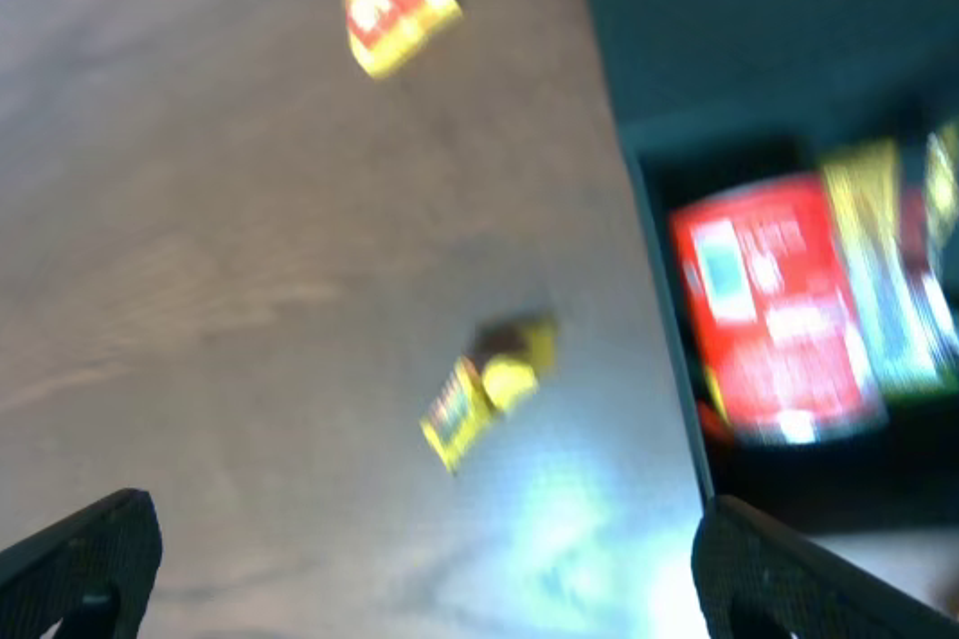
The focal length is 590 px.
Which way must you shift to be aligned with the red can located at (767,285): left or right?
Right
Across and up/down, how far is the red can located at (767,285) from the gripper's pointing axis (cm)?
Right 14.3 cm and down 2.2 cm
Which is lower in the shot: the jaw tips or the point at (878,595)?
The point at (878,595)
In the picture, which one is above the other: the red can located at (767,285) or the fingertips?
The red can located at (767,285)
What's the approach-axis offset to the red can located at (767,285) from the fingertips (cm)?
15.1 cm
